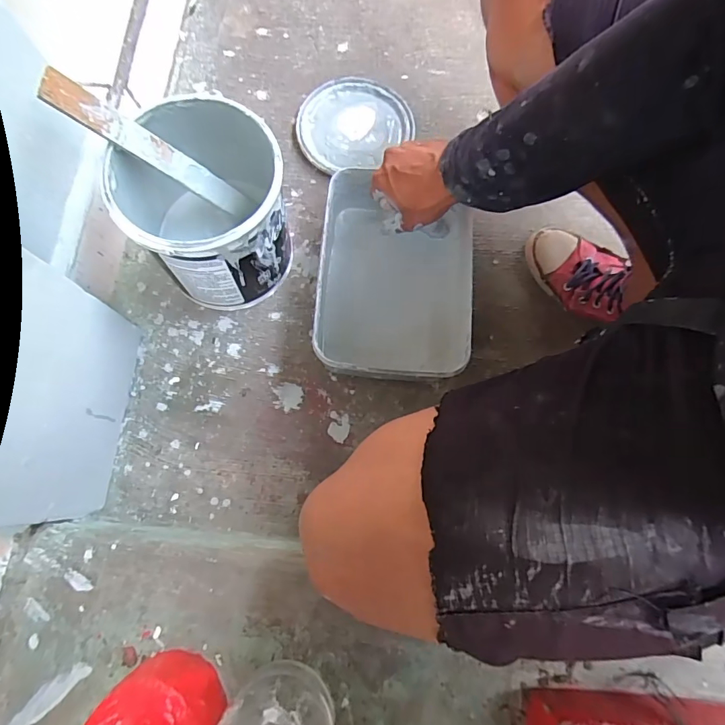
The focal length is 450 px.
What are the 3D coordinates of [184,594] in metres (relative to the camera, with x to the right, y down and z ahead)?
(-0.176, 0.230, 0.446)

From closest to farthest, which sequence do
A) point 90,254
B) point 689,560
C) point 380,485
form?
point 689,560
point 380,485
point 90,254

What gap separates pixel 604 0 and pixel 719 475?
36.6 cm

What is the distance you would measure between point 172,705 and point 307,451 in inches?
11.31

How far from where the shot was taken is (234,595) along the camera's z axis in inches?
17.57

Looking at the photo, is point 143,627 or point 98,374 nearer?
point 143,627

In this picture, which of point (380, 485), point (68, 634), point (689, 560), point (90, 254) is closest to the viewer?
point (689, 560)

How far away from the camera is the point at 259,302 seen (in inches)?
24.66

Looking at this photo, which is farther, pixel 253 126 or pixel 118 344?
pixel 118 344

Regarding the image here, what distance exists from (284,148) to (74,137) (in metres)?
0.278

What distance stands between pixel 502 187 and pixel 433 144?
95mm

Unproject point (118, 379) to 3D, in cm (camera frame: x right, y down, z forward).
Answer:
(-31.5, 2.2, 58.1)

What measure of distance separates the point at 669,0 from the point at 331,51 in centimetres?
58.9

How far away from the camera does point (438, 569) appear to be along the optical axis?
0.310 meters

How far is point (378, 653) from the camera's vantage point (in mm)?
431

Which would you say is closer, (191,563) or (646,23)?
(646,23)

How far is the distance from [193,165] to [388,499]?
0.435 metres

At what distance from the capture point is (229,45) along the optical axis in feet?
2.378

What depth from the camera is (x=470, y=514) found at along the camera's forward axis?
0.306 metres

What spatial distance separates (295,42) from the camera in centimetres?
73.3

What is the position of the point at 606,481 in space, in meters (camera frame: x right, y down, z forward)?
(0.154, 0.075, 0.285)

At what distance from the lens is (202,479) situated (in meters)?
0.574

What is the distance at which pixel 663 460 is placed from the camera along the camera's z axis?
10.96 inches
